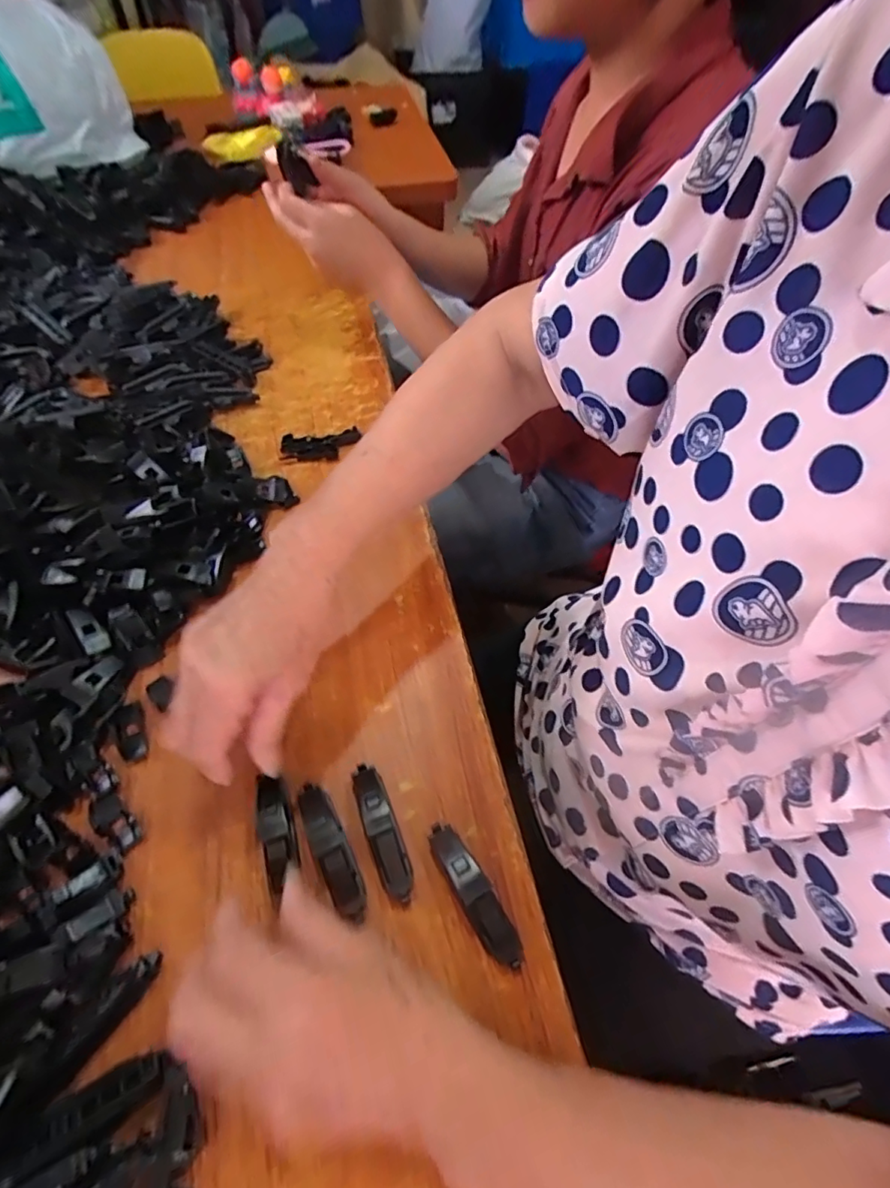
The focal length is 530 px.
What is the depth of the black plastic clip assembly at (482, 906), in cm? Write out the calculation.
Edges: (436, 824), (516, 969)
Actual size ≈ 9.4 cm
Size in the image = √((516 - 436)² + (969 - 824)²) = 166 px
Depth = focal length × actual size / size in the image = 530 × 9.4 / 166 = 30.0 cm
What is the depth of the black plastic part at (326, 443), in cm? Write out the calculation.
Edges: (279, 447), (360, 438)
Actual size ≈ 7.8 cm
Size in the image = √((360 - 279)² + (447 - 438)²) = 81 px
Depth = focal length × actual size / size in the image = 530 × 7.8 / 81 = 51.0 cm
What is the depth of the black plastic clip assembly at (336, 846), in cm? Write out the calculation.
Edges: (304, 785), (361, 924)
Actual size ≈ 8.8 cm
Size in the image = √((361 - 304)² + (924 - 785)²) = 150 px
Depth = focal length × actual size / size in the image = 530 × 8.8 / 150 = 31.1 cm
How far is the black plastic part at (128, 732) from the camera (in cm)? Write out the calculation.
Edges: (126, 704), (134, 763)
Actual size ≈ 3.9 cm
Size in the image = √((134 - 126)² + (763 - 704)²) = 60 px
Depth = focal length × actual size / size in the image = 530 × 3.9 / 60 = 34.5 cm
